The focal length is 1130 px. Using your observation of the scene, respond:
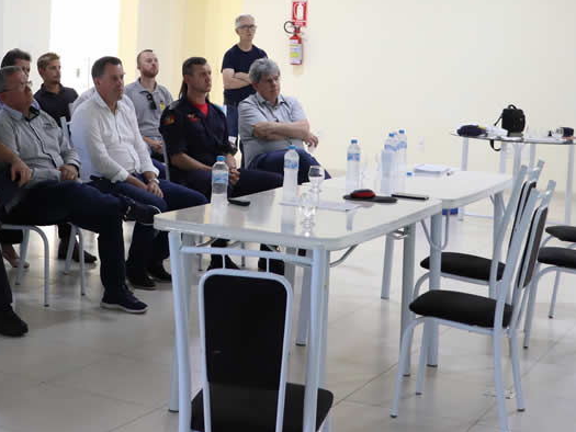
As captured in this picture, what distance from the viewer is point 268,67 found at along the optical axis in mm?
6825

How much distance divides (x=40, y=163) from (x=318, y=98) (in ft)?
22.3

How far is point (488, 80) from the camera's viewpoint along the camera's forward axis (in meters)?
11.6

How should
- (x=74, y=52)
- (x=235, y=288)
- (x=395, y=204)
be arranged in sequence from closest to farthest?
(x=235, y=288), (x=395, y=204), (x=74, y=52)

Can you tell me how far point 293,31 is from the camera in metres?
12.3

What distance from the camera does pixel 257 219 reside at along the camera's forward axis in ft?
12.7

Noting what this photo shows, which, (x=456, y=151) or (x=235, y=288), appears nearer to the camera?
(x=235, y=288)

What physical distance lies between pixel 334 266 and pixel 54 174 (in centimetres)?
219

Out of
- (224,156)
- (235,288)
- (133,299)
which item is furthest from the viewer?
(224,156)

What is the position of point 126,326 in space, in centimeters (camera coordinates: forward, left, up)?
(539, 78, -53)

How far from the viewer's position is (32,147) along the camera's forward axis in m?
5.74

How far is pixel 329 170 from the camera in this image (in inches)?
480

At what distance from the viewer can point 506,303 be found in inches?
171

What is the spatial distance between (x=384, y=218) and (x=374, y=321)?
5.82 feet

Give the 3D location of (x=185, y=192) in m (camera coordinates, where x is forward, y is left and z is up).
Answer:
(6.24, 0.57, 0.13)

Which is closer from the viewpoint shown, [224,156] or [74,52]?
[224,156]

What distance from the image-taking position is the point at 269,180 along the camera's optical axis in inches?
259

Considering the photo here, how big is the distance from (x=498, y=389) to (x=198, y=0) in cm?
1034

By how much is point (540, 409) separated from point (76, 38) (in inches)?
321

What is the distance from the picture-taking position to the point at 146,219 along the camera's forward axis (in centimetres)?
580

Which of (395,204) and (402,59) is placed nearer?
(395,204)

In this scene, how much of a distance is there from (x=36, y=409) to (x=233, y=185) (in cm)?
267

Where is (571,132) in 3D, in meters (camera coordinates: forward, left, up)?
(8.54, -2.08, 0.62)
